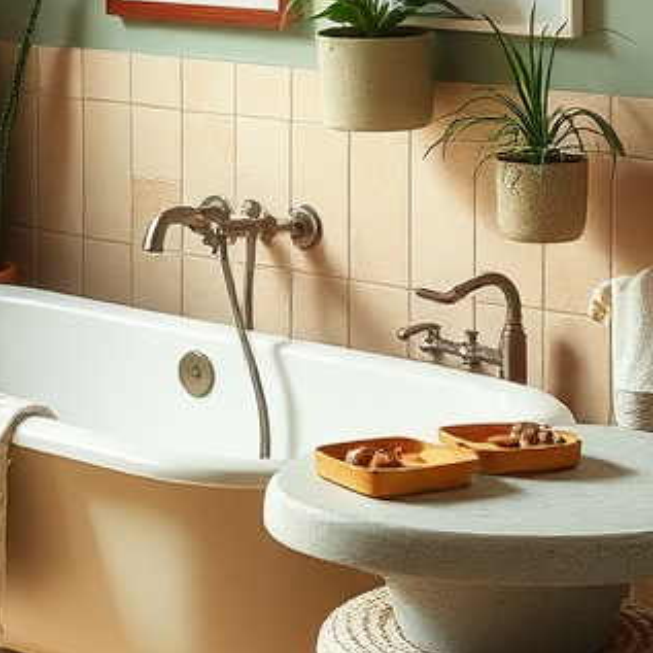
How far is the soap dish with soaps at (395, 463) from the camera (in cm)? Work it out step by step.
Edge pixels: (314, 472), (477, 458)
Actual size ~ 18.6 cm
Size in the image = sqrt((477 - 314)**2 + (472 - 458)**2) = 164 px
Focal length ~ 2190 px
Depth = focal length * actual size / size in the image = 2190 * 18.6 / 164 = 248.4 cm
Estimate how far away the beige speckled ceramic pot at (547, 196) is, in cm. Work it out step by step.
Edge pixels: (496, 201), (588, 201)
Actual size ~ 14.0 cm
Size in the image = 588 - 496 = 92 px
Depth = focal length * actual size / size in the image = 2190 * 14.0 / 92 = 333.3 cm
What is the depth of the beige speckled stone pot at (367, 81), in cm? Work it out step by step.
Edge pixels: (318, 81), (433, 81)
Actual size ~ 18.7 cm
Size in the image = 433 - 318 = 115 px
Depth = focal length * actual size / size in the image = 2190 * 18.7 / 115 = 356.1 cm
